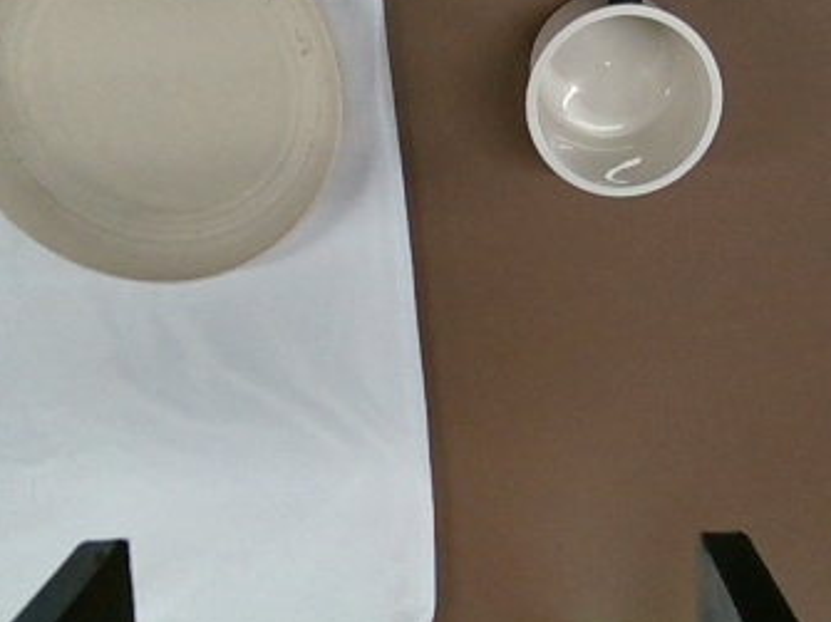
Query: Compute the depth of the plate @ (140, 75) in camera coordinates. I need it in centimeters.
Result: 54.4cm.
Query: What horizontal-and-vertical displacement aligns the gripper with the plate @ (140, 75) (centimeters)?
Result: 17.8cm to the left, then 8.8cm up.
